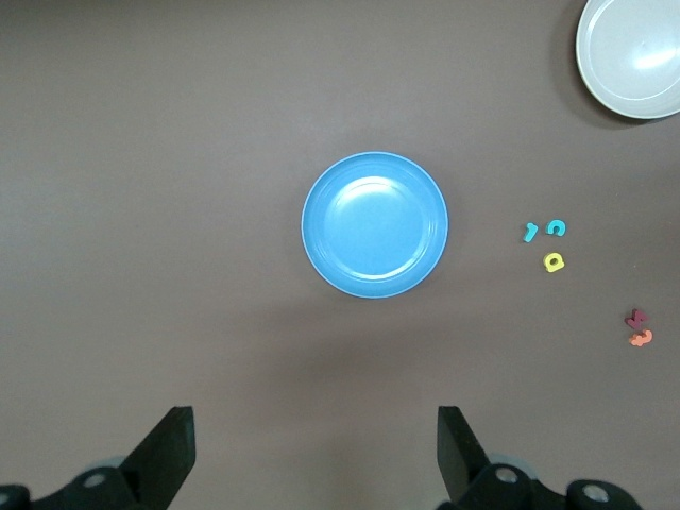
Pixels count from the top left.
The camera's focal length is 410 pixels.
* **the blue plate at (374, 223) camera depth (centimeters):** 57
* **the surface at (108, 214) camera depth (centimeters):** 58
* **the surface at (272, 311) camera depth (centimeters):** 60
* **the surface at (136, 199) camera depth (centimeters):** 58
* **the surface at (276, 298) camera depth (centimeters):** 60
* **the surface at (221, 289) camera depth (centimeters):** 59
